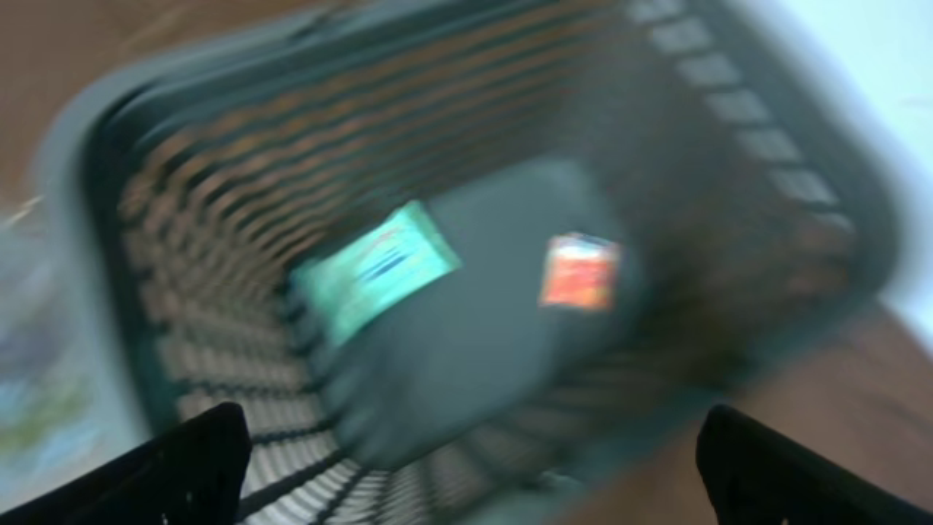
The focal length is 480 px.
Straight-line range from the fingertips to the packet at (400, 257): 39.2cm.
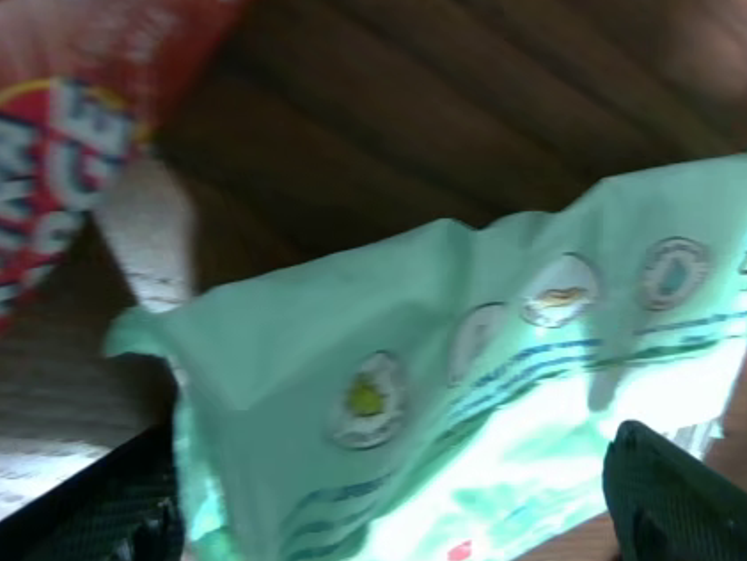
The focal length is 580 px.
Straight-line range from the fingertips to the light green toilet tissue pack: 2.0cm.
